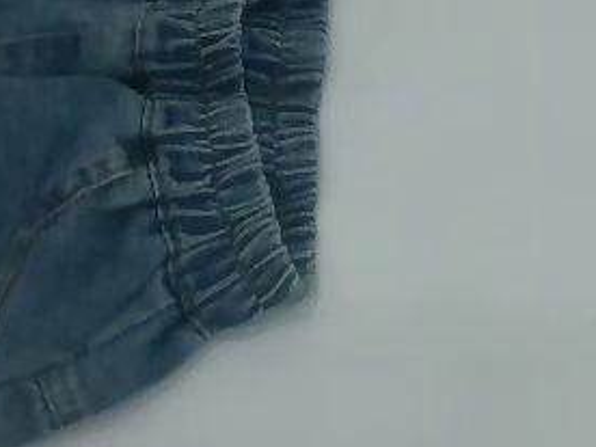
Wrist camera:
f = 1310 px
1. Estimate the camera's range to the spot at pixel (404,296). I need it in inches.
about 19.5 inches
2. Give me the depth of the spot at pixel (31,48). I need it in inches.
about 22.0 inches
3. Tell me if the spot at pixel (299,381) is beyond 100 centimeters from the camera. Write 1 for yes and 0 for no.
0
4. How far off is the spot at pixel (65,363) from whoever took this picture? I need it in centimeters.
about 48.0 centimeters
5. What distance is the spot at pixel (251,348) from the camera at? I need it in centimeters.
about 49.1 centimeters
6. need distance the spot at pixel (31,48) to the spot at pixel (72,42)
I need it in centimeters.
about 1.7 centimeters
